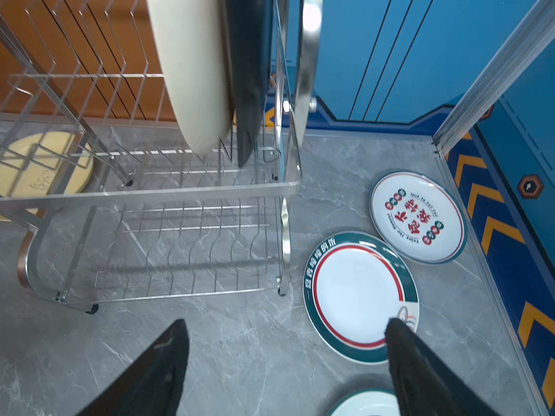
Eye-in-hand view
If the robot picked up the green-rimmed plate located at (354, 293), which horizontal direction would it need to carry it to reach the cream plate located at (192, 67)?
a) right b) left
b
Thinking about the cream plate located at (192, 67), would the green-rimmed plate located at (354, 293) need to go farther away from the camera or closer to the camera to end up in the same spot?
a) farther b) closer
b
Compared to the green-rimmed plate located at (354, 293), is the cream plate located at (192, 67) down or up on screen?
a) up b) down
a
